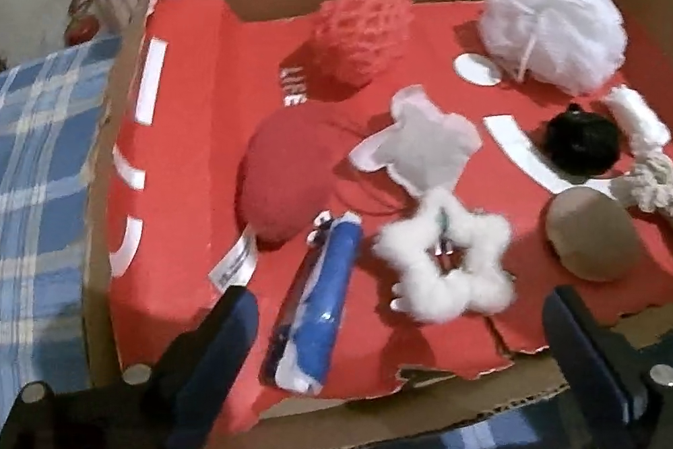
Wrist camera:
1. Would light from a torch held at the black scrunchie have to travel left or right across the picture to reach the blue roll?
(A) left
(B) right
(A) left
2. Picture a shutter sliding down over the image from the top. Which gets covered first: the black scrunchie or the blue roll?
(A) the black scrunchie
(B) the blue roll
(A) the black scrunchie
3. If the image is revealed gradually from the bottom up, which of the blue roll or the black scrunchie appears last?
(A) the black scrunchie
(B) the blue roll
(A) the black scrunchie
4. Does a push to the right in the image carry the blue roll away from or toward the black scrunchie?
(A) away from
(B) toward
(B) toward
